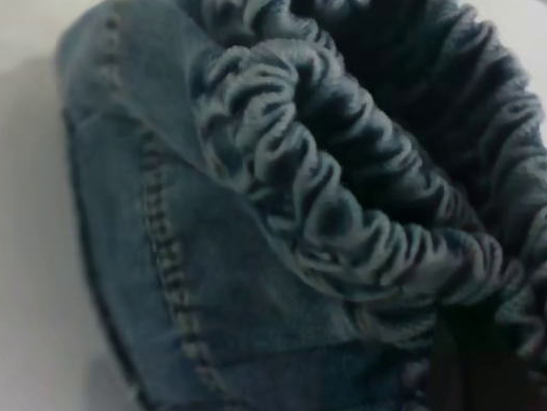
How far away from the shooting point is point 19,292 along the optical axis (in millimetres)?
284

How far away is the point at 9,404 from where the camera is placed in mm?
275

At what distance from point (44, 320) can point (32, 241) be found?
0.036 m

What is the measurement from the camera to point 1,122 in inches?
11.42

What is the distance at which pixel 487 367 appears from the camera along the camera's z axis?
0.335 ft

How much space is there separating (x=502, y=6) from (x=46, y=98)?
1.684 ft

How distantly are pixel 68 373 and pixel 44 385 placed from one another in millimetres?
11

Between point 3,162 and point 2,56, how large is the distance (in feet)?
0.162

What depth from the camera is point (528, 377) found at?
4.24 inches

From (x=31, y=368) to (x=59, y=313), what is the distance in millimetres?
26

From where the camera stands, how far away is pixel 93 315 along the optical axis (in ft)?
0.987

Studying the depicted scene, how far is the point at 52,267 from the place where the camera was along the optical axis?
0.970 feet

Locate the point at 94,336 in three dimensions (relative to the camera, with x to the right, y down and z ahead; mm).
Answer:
(-83, 61, 299)

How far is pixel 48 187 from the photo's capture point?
0.300m

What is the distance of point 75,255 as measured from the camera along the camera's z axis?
0.988 ft

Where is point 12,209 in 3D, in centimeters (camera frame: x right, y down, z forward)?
(-11.6, 0.2, 28.8)

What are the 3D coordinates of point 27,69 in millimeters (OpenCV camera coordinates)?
(-115, -64, 302)
